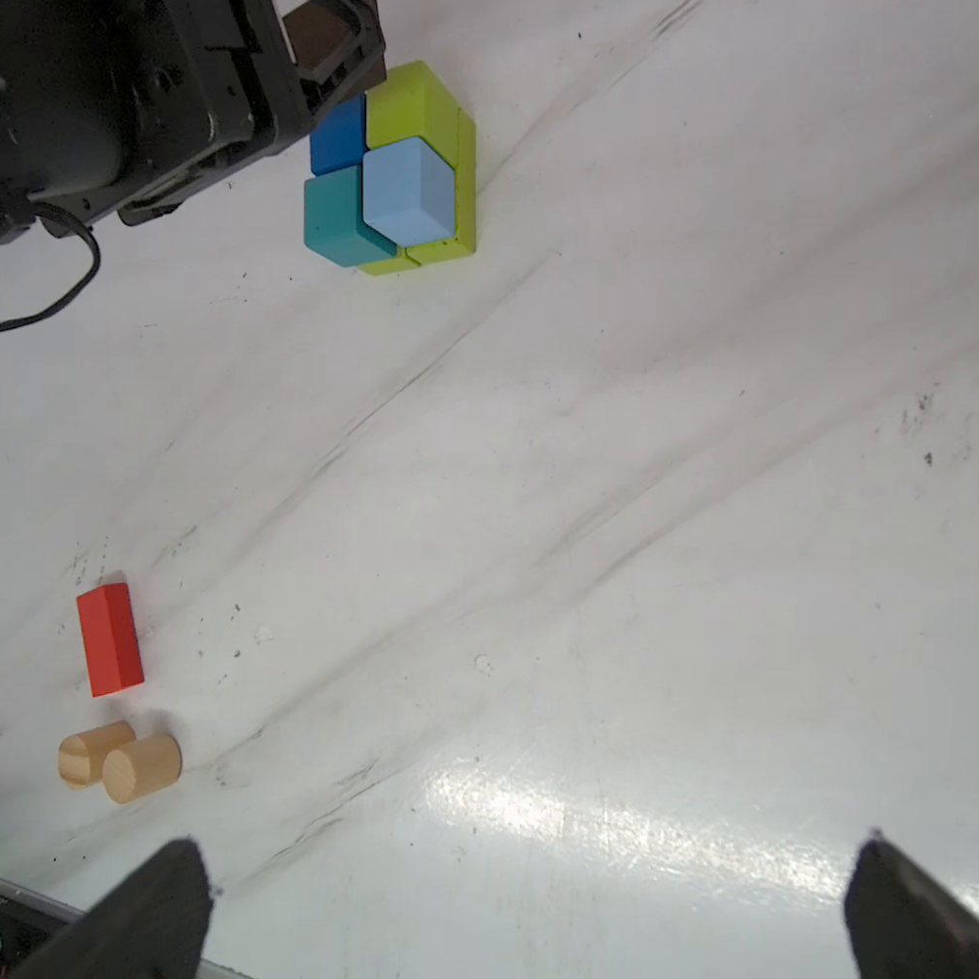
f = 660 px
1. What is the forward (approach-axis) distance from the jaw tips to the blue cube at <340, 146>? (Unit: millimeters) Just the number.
269
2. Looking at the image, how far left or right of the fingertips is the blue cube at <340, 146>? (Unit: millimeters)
78 to the left
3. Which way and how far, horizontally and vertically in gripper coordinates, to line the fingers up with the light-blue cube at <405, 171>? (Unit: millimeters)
47 to the left, 80 up
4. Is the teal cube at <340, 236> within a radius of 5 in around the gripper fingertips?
no
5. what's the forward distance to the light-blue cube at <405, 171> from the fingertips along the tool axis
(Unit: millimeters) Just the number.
248
